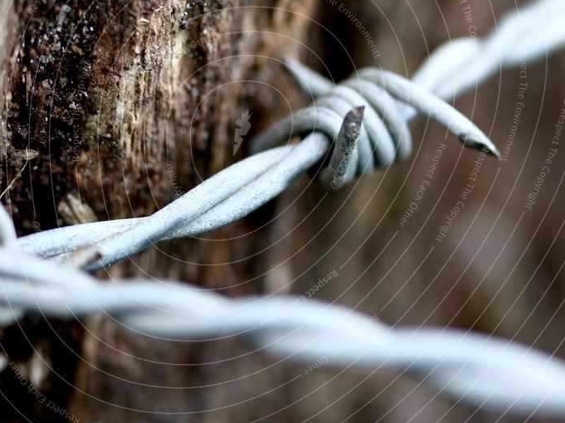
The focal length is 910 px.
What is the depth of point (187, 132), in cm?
12.1
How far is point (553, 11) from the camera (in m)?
0.113
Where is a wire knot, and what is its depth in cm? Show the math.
Location: (366, 121)
Edge pixels: (264, 131), (492, 143)
Apparent size = √((492 − 264)² + (143 − 131)²) = 228 px
True size ≈ 2.6 cm
Distance from the camera = focal length × true size ÷ apparent size = 910 × 2.6 ÷ 228 = 10.4 cm
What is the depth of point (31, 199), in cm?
11.3
